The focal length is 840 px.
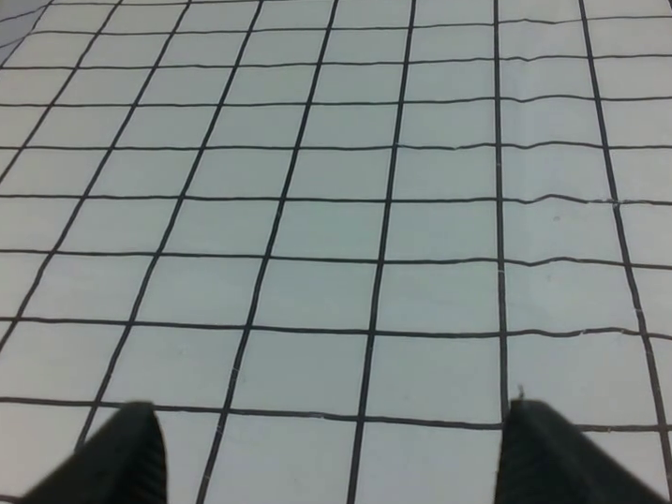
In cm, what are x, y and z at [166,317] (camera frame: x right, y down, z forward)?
(-6.5, 2.5, 32.5)

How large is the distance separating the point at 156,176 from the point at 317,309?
0.121 m

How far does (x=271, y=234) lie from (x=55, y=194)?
4.36 inches

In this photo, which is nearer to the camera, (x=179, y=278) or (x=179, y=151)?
(x=179, y=278)

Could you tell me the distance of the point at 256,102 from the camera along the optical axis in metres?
0.435

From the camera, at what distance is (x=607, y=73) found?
16.74 inches

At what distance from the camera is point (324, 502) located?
25.9cm

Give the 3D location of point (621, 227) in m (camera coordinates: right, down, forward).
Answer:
(0.113, -0.010, 0.340)

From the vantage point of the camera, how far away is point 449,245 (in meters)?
0.341

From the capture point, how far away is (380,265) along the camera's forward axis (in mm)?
336

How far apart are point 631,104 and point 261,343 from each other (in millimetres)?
216

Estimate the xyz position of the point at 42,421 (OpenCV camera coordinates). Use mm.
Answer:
(-102, 59, 293)

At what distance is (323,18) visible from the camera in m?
0.498

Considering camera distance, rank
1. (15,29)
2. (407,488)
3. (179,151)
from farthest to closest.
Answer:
1. (15,29)
2. (179,151)
3. (407,488)

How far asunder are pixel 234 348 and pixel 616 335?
5.32 inches

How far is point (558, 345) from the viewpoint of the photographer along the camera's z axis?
0.297 metres

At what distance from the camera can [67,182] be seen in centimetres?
39.7

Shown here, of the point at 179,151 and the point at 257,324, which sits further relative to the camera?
the point at 179,151

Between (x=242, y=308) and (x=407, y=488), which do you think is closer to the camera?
(x=407, y=488)

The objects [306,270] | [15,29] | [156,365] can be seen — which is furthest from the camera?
[15,29]

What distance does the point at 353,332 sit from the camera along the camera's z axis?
1.018 feet

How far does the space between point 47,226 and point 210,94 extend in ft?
0.390

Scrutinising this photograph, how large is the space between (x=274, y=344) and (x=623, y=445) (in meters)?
0.123
